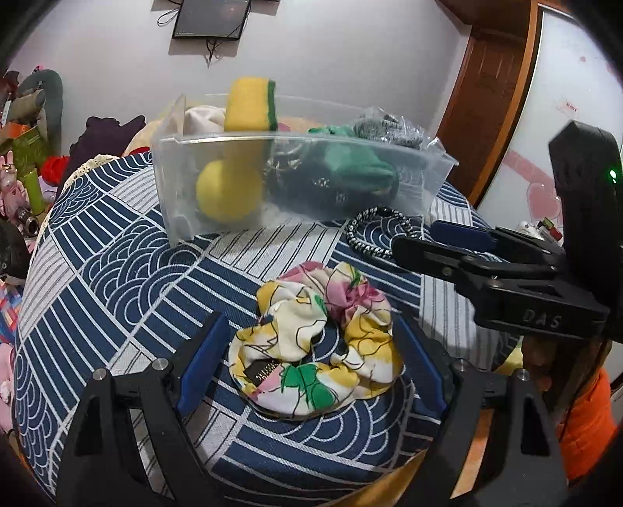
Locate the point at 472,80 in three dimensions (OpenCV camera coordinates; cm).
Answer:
(145.8, -156.4, 137.7)

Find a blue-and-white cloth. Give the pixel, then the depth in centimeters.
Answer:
(117,273), 11.8 centimeters

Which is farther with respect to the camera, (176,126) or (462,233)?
(462,233)

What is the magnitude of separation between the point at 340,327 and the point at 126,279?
0.446 feet

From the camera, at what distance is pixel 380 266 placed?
17.0cm

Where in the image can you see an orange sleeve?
(584, 410)

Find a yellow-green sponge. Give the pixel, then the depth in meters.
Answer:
[249, 105], 0.121 meters

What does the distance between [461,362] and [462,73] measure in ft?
8.51

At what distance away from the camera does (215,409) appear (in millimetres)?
84

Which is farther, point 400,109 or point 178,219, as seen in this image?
point 400,109

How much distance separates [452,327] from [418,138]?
0.526ft

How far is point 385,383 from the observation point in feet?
0.32

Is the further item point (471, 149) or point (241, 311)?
point (471, 149)

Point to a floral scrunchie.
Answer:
(315, 343)

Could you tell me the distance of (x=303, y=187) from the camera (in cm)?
15.8

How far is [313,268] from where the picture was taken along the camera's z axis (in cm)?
13.2

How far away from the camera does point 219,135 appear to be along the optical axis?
0.355 ft

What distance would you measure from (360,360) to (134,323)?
0.12m

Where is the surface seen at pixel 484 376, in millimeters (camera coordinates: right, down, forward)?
(61, 44, 59)

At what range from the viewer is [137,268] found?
0.412ft

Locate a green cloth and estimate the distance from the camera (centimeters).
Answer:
(351, 164), 15.7 centimeters

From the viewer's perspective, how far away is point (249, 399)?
8.4 cm
